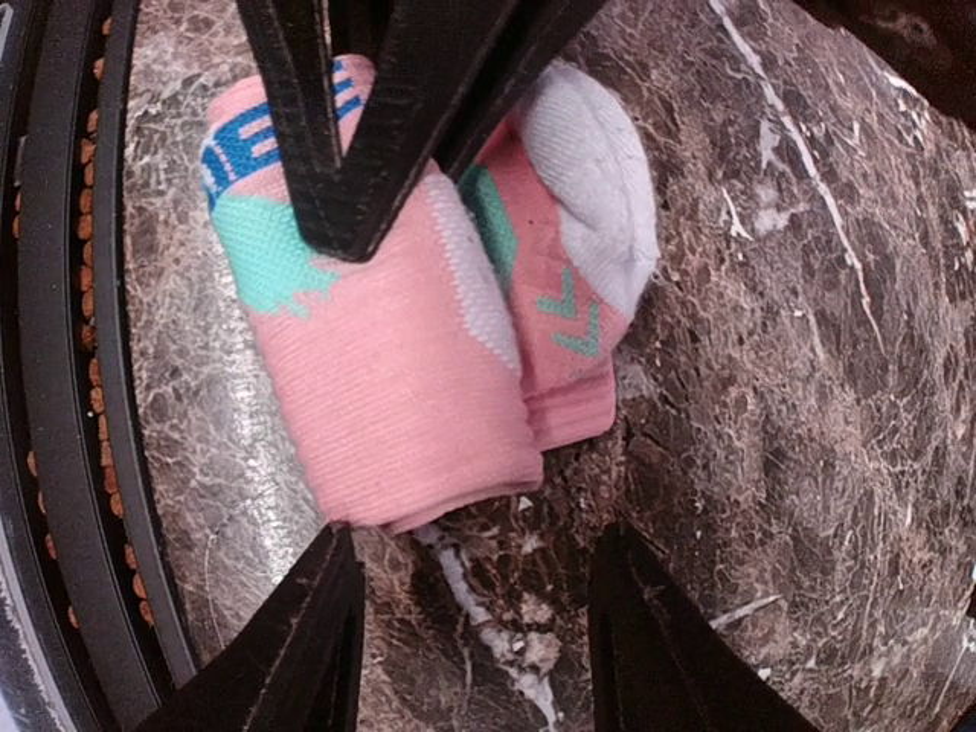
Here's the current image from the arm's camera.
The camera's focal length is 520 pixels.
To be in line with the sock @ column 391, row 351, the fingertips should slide 1.5 centimeters to the left.
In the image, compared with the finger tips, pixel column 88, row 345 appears higher.
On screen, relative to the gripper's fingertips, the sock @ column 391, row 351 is higher.
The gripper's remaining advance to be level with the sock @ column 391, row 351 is 2.2 centimeters.
